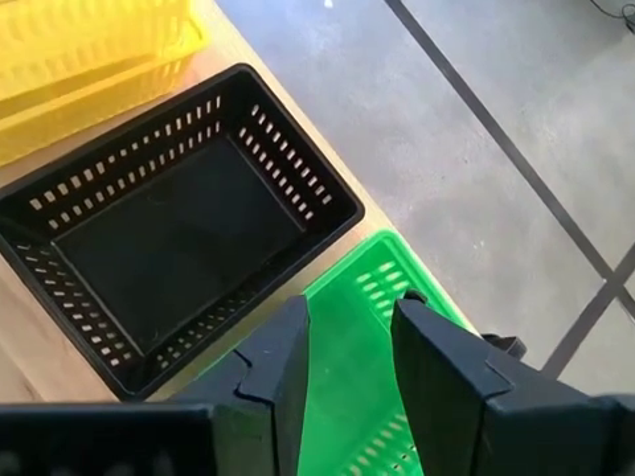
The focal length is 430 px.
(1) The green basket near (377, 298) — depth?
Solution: 27.5 centimetres.
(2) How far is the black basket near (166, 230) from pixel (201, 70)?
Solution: 12.3 centimetres.
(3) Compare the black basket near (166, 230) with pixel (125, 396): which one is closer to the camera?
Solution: Pixel (125, 396).
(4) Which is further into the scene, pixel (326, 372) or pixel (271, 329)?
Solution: Pixel (326, 372).
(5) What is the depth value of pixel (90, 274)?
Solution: 23.7 centimetres.
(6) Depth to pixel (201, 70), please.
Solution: 30.2 centimetres.
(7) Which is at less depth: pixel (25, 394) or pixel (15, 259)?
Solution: Pixel (15, 259).
